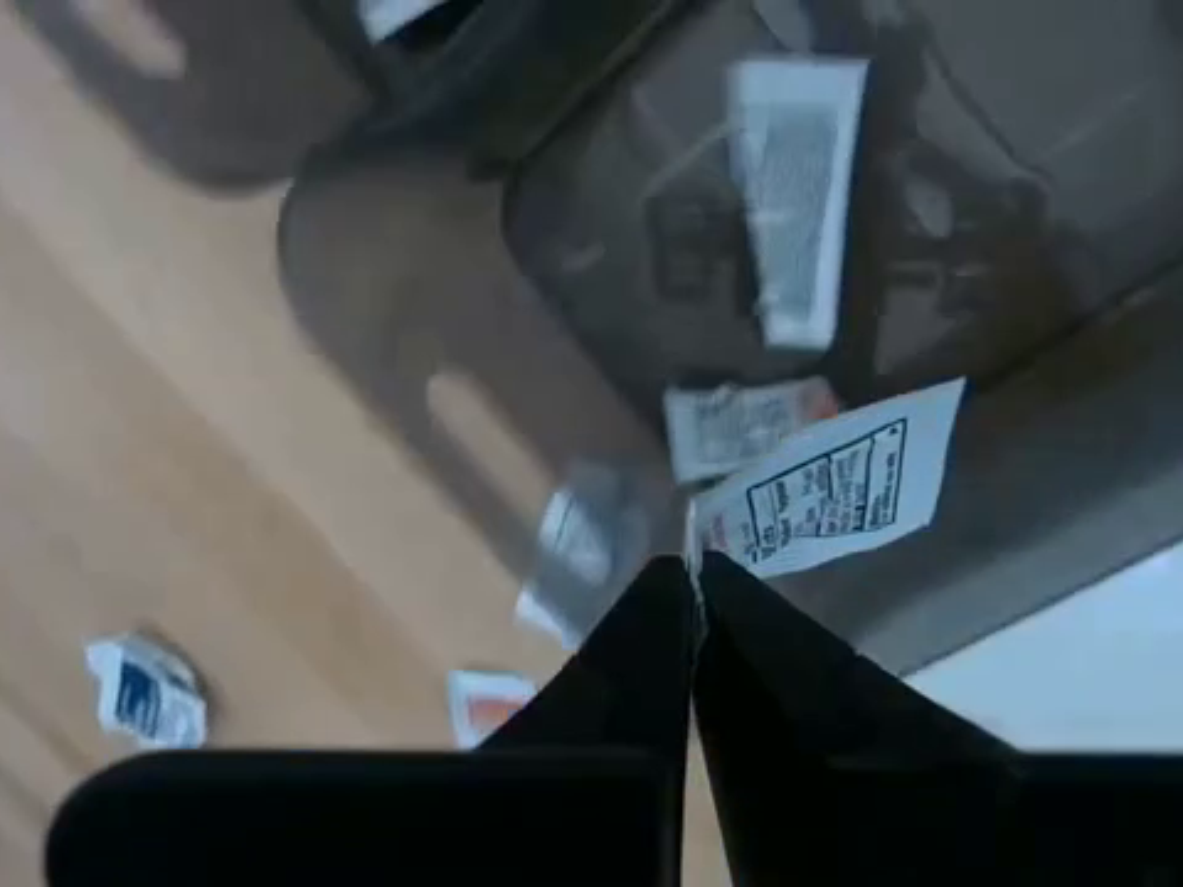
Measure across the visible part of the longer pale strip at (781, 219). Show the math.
True size ≈ 6.8 cm
Endpoints: (766, 348), (801, 57)
Apparent size = √((801 − 766)² + (348 − 57)²) = 293 px
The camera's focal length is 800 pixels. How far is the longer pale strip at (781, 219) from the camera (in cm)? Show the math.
Distance = focal length × true size ÷ apparent size = 800 × 6.8 ÷ 293 = 18.6 cm
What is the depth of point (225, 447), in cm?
26.7
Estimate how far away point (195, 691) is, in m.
0.313
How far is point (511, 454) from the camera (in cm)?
24.5
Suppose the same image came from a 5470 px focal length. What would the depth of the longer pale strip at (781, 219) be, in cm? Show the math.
Distance = focal length × true size ÷ apparent size = 5470 × 6.8 ÷ 293 = 126.9 cm
